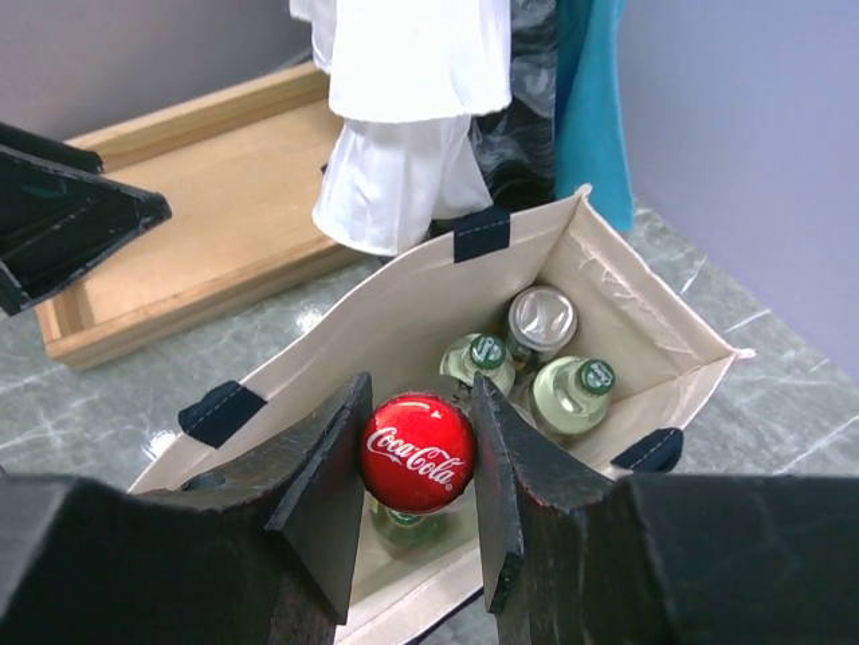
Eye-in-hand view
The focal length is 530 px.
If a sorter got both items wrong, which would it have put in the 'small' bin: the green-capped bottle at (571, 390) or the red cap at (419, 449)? the green-capped bottle
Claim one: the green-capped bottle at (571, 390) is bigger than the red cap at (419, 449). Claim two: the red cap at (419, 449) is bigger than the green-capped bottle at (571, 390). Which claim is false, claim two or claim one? claim two
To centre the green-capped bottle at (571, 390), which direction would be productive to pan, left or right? right
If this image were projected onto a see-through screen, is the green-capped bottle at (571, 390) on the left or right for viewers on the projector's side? right
